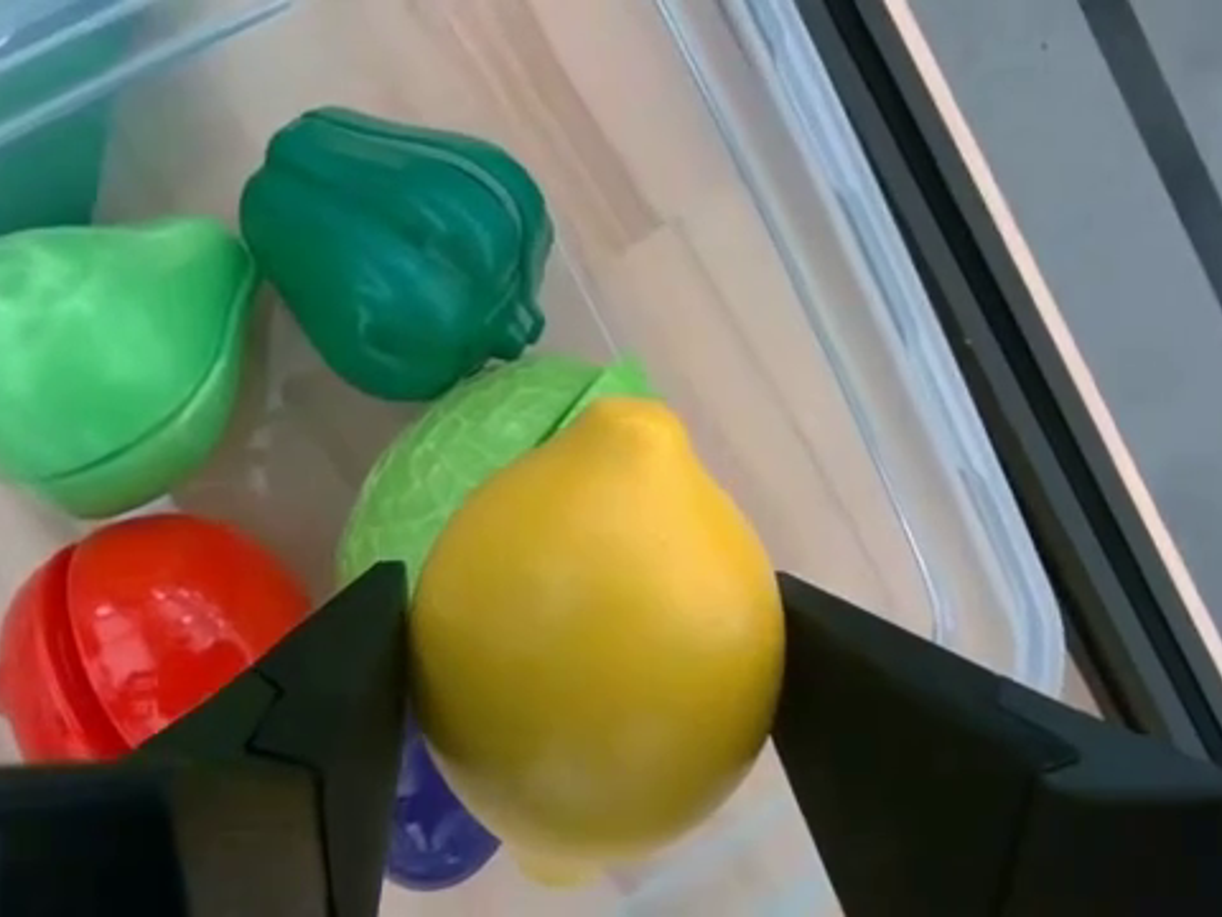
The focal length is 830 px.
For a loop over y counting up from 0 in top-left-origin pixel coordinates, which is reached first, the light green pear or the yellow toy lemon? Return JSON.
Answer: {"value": "the light green pear"}
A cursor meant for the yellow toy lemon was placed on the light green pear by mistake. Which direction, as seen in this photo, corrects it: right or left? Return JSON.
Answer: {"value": "right"}
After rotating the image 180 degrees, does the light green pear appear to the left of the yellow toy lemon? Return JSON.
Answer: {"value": "no"}
